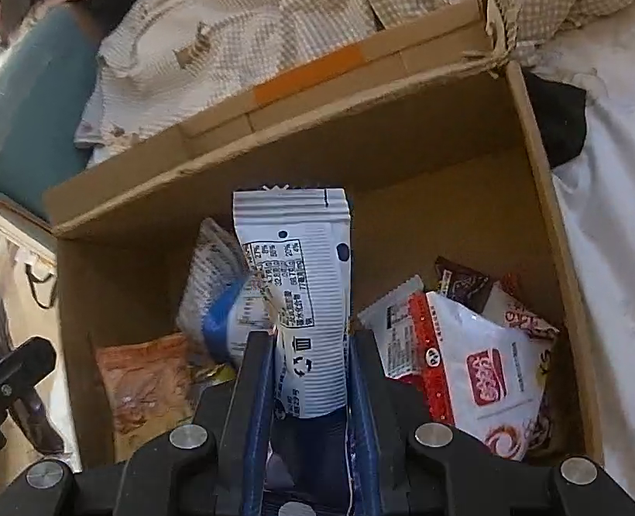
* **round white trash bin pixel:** Round white trash bin not visible
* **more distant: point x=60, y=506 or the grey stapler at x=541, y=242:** Not found
* **depth to the cardboard box at x=555, y=252 (cm):** 15.8
* **farther target (point x=73, y=376, point x=55, y=58):** point x=55, y=58
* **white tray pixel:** No white tray in view
